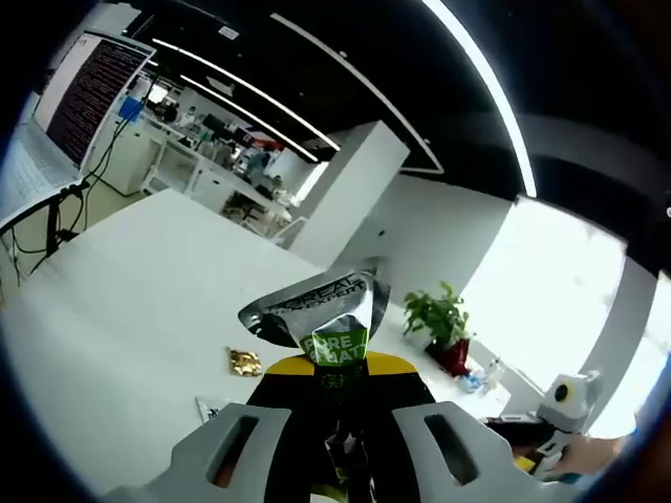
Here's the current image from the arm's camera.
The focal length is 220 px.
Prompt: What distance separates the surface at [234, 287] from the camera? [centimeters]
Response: Estimated at 53.4 cm.

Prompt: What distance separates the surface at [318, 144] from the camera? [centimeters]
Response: Estimated at 494.6 cm.

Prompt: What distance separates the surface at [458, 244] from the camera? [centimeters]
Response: Estimated at 258.6 cm.

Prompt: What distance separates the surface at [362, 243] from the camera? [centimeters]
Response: Estimated at 385.0 cm.

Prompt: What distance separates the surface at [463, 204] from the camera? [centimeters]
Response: Estimated at 275.6 cm.

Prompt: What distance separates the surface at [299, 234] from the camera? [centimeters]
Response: Estimated at 292.3 cm.

